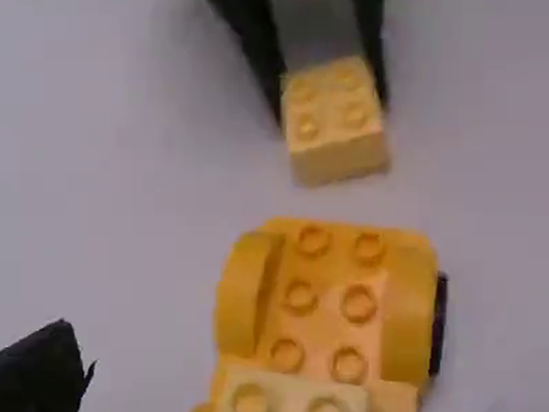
Q1. A scanner reads this picture one horizontal line at a time, beginning with the bottom line. Which of the yellow car or the separate yellow block at column 332, row 110 does it reach first?
A1. the yellow car

Q2. Sweeping your gaze up the frame from its lower edge, which would you notice first, the separate yellow block at column 332, row 110 or the yellow car?
A2. the yellow car

